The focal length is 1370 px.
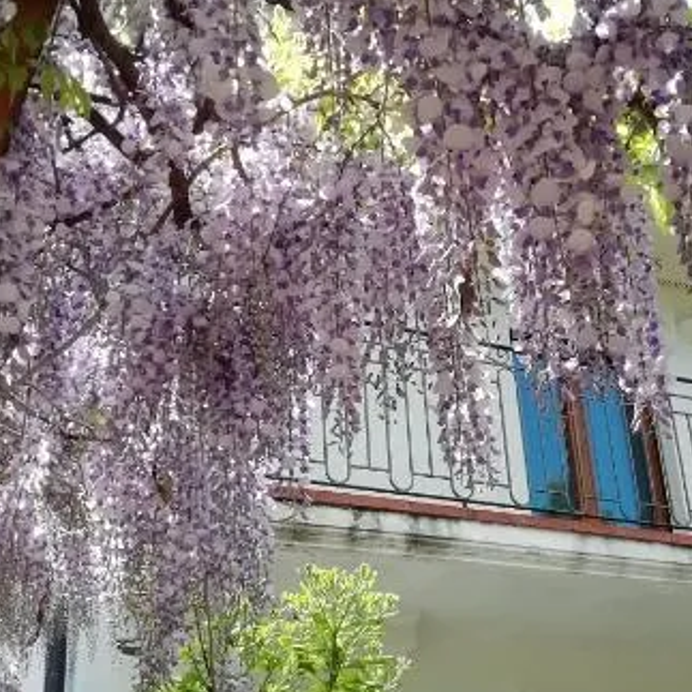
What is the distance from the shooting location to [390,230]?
9.09 feet

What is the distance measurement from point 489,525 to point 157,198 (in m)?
2.84

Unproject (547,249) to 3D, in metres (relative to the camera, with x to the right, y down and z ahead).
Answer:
(0.29, -0.14, 1.99)

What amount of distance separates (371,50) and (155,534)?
1609mm

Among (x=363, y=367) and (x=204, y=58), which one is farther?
(x=363, y=367)

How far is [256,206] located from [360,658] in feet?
5.48

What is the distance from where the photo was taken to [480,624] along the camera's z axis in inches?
232

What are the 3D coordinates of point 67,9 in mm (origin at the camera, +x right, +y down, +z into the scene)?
(-563, -682, 2845)

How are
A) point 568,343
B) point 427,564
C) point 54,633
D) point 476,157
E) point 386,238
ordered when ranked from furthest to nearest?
point 427,564 → point 54,633 → point 386,238 → point 568,343 → point 476,157

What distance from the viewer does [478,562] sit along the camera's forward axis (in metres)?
5.33

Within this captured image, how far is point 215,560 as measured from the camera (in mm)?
3100

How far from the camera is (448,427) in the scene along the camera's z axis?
2815 mm

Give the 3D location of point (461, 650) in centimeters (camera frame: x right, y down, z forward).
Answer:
(51, 134, 598)

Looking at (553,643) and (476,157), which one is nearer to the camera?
(476,157)

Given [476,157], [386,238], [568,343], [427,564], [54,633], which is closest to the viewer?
[476,157]

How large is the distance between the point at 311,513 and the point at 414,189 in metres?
2.42

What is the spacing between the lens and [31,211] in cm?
223

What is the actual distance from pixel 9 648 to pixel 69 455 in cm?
105

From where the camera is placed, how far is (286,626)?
12.9ft

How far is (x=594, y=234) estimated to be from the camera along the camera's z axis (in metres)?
1.86

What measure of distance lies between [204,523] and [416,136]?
1420 mm

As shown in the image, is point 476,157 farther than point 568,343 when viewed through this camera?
No

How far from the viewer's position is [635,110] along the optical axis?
6.48 ft
